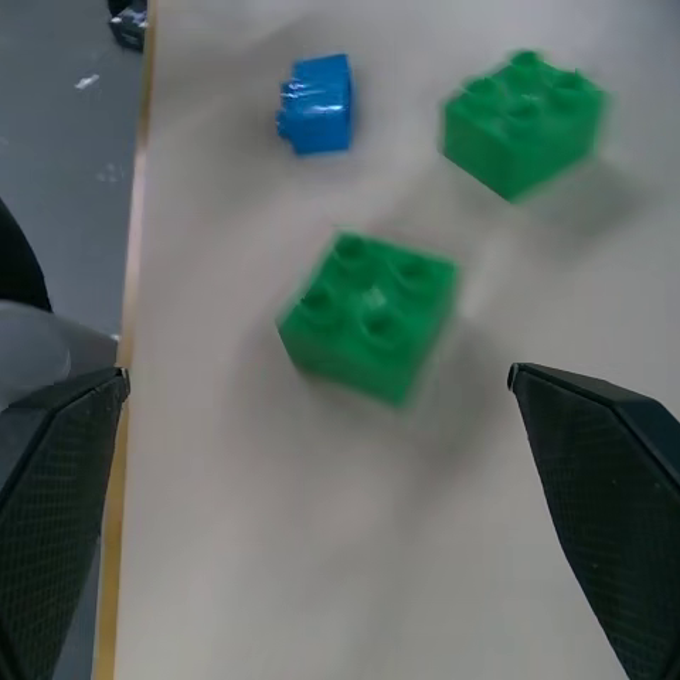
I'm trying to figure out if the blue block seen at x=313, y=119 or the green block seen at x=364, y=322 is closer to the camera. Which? the green block
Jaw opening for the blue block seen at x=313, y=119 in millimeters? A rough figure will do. 23 mm
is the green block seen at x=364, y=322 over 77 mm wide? no
